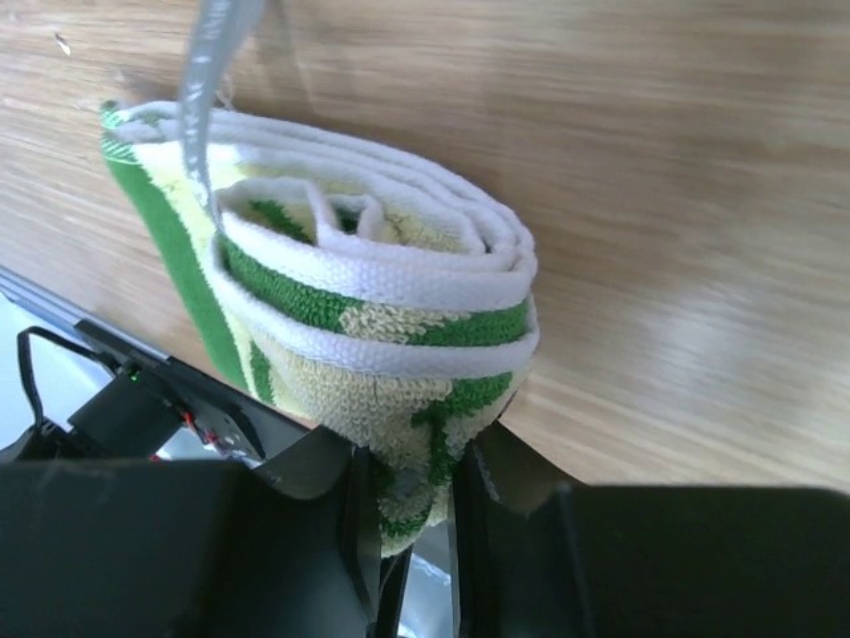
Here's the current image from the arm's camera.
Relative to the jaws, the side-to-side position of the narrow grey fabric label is 0.044 m to the left.
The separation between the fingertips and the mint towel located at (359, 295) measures 0.065 m.
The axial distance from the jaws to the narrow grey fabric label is 0.044 m.
